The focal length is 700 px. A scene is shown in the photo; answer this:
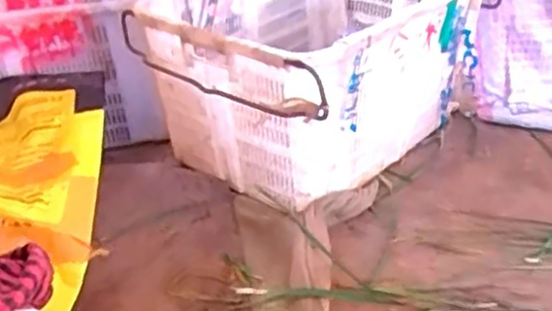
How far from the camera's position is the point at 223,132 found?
135.1 centimetres

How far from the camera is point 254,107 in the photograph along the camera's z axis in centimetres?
123.3

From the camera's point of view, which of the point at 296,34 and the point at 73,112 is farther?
the point at 296,34

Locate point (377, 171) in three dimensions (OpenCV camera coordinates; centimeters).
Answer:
(21.3, 3.3, 145.4)

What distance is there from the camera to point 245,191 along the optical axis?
142.3 cm

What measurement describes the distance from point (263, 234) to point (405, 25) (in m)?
0.483

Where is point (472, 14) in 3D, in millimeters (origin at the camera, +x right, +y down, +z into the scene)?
(436, -312, 1531)

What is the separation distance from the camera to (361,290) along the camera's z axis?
1150 mm

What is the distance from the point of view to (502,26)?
1.655 metres

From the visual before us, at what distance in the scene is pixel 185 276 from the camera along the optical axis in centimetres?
122.6

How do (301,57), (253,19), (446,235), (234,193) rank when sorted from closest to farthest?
(301,57) < (446,235) < (234,193) < (253,19)

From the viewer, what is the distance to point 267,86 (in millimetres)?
1209

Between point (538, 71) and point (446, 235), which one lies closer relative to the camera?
point (446, 235)

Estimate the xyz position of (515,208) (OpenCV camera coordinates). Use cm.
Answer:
(46.6, 10.3, 134.6)

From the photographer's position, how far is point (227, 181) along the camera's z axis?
1.447 metres

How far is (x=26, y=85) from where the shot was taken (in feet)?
4.963

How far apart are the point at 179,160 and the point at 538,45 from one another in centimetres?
90.1

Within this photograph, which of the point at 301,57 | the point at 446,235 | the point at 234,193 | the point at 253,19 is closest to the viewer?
the point at 301,57

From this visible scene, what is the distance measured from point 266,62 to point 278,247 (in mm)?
342

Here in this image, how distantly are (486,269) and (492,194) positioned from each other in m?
0.238

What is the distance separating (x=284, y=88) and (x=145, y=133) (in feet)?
1.825

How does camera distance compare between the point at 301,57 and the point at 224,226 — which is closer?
the point at 301,57

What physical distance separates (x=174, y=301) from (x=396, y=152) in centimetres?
57.2
